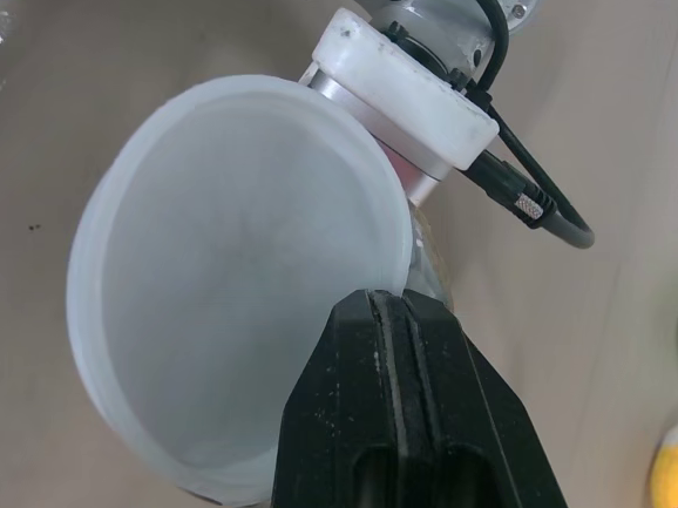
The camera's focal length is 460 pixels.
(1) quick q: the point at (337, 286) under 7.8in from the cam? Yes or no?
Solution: yes
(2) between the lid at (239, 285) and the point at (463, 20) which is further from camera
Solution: point at (463, 20)
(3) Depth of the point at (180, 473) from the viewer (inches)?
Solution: 3.1
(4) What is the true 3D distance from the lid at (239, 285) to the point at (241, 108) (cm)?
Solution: 3.9
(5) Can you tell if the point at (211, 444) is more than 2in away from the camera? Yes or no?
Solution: yes
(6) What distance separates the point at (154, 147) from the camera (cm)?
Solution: 7.7
